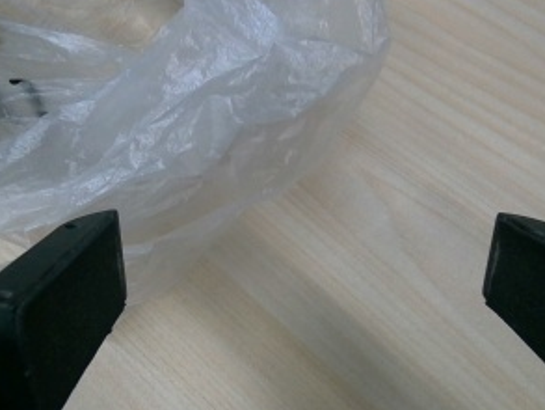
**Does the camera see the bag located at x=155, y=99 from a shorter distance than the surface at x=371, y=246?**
yes

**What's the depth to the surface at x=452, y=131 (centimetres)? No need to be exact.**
18

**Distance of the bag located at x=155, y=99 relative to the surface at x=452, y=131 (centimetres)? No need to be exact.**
13

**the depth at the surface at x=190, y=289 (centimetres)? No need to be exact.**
16

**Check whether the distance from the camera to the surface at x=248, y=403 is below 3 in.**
no

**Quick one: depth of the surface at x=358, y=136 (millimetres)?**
180

